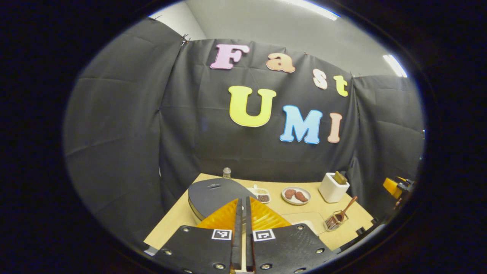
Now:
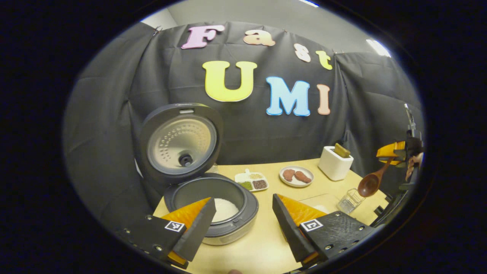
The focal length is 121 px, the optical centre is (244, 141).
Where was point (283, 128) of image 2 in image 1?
[292, 153]
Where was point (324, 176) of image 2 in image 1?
[321, 198]
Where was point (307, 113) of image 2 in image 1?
[316, 141]
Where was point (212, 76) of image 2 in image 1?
[236, 101]
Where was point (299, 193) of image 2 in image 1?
[292, 209]
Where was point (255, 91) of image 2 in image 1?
[272, 118]
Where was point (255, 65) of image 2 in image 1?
[274, 94]
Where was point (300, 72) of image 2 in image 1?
[316, 99]
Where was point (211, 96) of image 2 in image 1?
[234, 120]
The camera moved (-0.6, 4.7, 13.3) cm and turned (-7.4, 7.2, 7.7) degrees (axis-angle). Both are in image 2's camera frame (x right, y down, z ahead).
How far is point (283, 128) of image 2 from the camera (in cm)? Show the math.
Same point in image 1: (292, 153)
Lens distortion: small
With the camera's turn undone = (292, 153) rotated by (7.4, -7.2, -7.7) degrees = (275, 132)
Parallax in x = 275 − 283 = -8 px, too small to triangulate
Depth by eye ≈ 85.3 cm
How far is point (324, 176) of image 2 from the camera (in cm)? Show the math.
Same point in image 1: (321, 198)
Lens distortion: too large to triangulate
Depth by eye ≈ 65.2 cm
